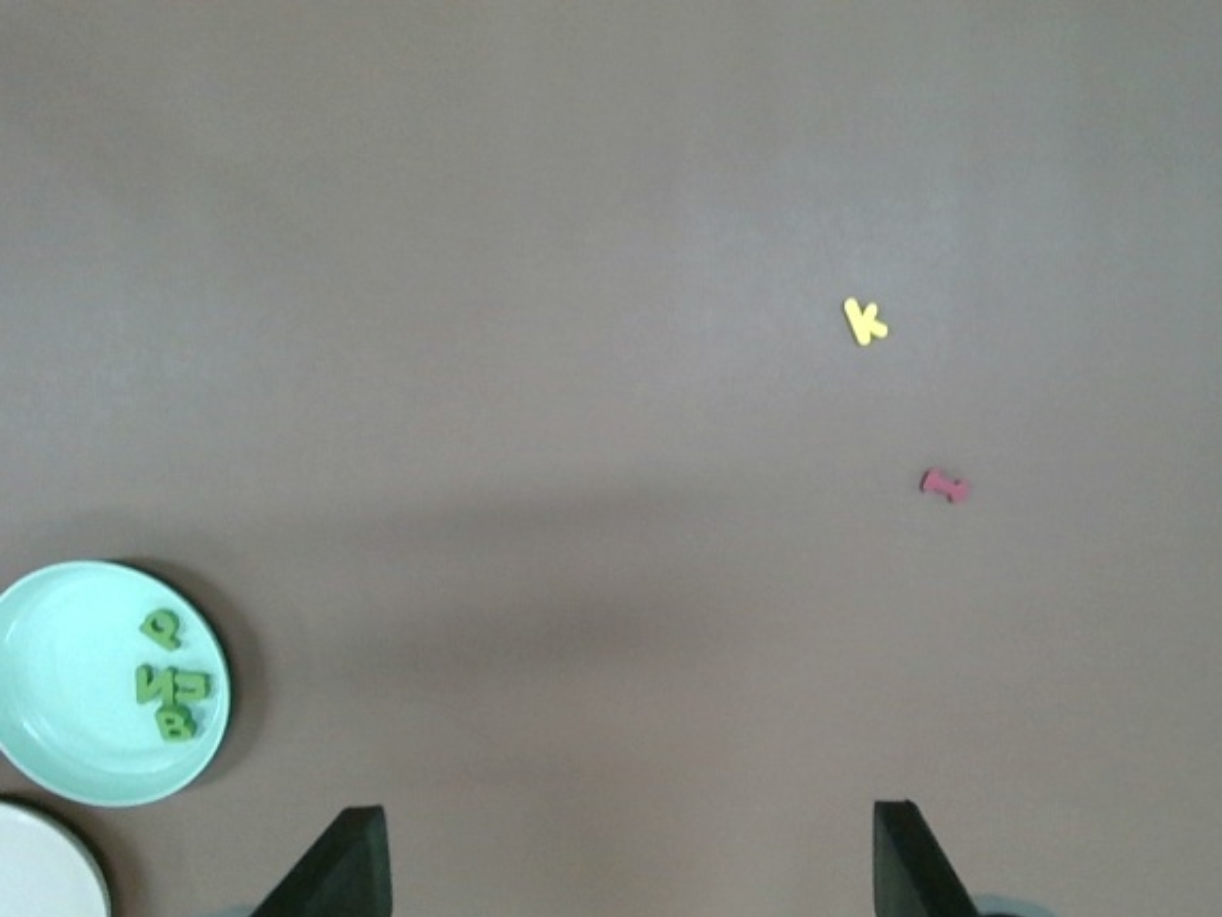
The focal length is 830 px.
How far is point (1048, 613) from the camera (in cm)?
63.4
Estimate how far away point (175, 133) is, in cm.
59.2
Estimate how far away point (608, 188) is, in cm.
59.1
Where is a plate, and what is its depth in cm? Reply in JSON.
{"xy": [97, 672], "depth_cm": 65.3}
